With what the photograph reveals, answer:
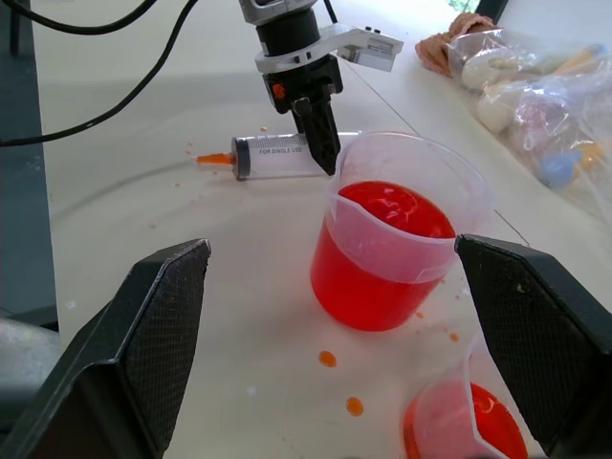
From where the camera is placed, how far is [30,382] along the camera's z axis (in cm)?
36.2

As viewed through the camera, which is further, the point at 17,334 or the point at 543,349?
the point at 17,334

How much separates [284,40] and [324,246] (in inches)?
5.96

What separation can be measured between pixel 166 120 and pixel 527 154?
39.9 centimetres

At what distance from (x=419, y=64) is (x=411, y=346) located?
49.3cm

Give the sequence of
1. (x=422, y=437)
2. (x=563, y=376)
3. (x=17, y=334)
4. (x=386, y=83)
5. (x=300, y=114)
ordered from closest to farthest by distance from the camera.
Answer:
(x=563, y=376) → (x=422, y=437) → (x=300, y=114) → (x=17, y=334) → (x=386, y=83)

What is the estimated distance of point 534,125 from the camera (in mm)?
435

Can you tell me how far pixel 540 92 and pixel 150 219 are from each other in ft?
1.516

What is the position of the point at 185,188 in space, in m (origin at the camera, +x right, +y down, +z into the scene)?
(-0.096, -0.034, 0.316)

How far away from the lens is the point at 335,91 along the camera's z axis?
0.295 meters

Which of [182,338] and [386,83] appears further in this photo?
[386,83]

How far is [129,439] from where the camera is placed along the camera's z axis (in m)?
0.062

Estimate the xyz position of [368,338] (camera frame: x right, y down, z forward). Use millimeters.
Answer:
(46, 73, 255)

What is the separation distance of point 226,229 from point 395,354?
0.153 m

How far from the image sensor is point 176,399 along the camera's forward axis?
0.073 metres

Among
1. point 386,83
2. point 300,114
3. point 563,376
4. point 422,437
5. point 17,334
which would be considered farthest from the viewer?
point 386,83

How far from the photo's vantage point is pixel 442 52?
1.835 ft

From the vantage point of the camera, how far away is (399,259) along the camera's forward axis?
203 mm

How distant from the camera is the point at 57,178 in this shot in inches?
11.83

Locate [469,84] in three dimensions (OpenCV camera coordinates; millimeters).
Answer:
(229, -198, 514)

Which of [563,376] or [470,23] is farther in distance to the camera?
[470,23]

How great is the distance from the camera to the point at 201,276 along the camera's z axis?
0.093 m

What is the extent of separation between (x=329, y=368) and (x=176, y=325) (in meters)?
0.181
